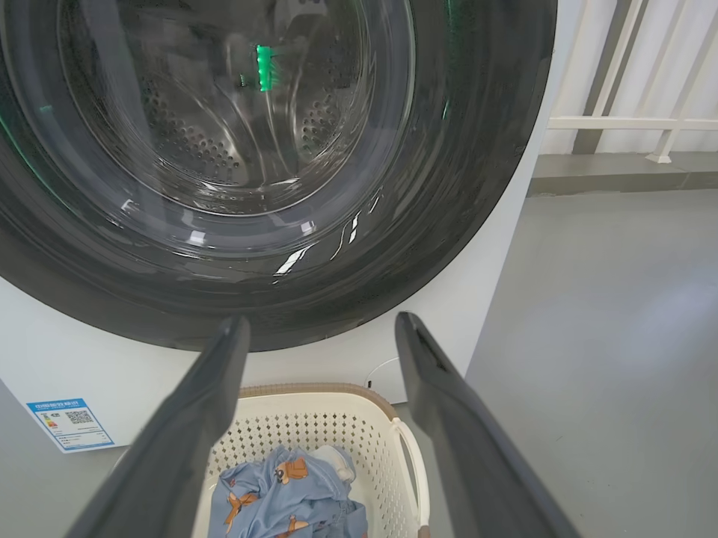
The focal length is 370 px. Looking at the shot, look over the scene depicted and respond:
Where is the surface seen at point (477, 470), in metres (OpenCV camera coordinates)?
(0.021, 0.036, 0.068)

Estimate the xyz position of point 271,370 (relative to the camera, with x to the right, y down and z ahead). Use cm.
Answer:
(-10.8, 12.8, 46.0)

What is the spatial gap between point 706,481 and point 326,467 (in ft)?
1.752

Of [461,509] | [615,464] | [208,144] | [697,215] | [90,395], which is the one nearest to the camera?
[461,509]

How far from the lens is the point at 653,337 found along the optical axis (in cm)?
75.5

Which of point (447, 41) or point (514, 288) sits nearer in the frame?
point (447, 41)

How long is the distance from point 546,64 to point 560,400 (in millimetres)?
542

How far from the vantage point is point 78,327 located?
351 mm

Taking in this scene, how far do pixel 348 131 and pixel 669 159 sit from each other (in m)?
1.626

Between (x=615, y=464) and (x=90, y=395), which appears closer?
(x=90, y=395)

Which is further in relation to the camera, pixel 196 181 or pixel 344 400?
pixel 344 400

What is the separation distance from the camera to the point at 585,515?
477 mm

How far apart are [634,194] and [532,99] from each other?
4.587 feet

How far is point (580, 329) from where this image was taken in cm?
76.8

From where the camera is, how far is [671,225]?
1.166 meters

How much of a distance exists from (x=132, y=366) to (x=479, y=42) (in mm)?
457

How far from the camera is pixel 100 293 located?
30.8 centimetres

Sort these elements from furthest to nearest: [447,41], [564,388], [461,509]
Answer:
[564,388] → [447,41] → [461,509]

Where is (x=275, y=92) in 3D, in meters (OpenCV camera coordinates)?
(-0.074, -0.158, 0.324)

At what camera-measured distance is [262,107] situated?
0.331 m

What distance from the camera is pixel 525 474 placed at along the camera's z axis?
64 mm

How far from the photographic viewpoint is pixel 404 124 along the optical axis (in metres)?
0.312

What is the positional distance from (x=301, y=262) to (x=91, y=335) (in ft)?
0.761
